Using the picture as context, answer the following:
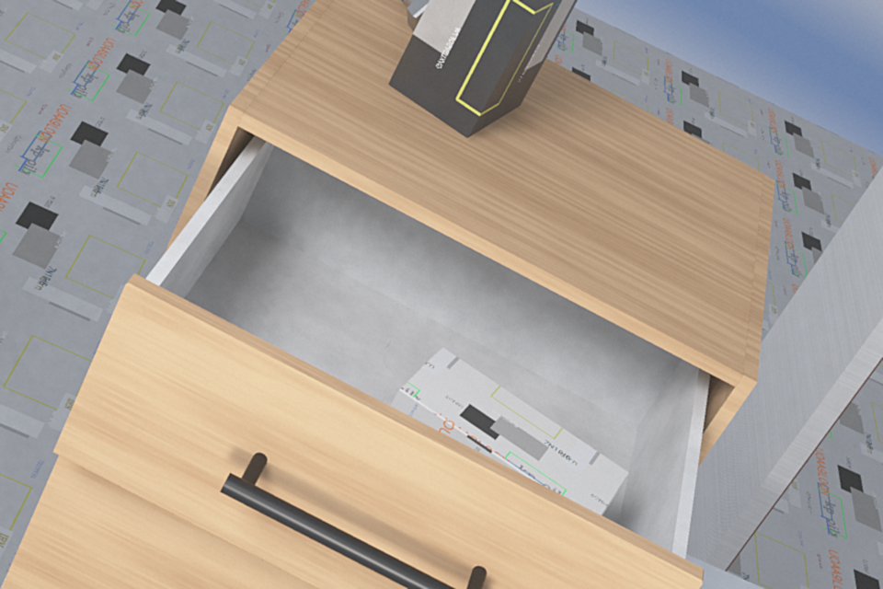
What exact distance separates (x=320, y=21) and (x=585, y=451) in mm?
357

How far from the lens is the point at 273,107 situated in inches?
41.43

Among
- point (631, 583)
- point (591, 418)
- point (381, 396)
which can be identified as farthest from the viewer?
point (591, 418)

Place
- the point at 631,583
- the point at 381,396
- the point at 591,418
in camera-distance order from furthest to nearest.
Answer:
the point at 591,418
the point at 381,396
the point at 631,583

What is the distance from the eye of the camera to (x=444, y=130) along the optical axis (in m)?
1.128

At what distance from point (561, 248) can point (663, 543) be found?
0.204 metres

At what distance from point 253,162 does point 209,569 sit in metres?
0.254

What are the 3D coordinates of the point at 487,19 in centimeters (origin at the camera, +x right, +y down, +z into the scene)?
(2.9, -17.2, 109.9)

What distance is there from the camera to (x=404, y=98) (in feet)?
3.738

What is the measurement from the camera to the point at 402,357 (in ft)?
3.735

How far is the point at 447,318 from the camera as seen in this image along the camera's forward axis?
3.898 ft

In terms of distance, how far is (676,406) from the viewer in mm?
1107

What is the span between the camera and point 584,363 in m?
1.183

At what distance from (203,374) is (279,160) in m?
0.303

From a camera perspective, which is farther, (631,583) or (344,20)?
(344,20)

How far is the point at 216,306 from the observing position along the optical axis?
3.585ft

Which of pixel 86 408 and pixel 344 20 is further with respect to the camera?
pixel 344 20

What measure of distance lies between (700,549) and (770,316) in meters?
1.830

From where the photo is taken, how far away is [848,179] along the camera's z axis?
556.9 centimetres

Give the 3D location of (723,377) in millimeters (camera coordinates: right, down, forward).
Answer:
(169, 50, 1048)

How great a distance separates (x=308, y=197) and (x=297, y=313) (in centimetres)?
8.7

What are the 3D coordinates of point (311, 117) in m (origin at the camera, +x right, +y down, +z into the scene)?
(-0.079, -0.107, 1.063)
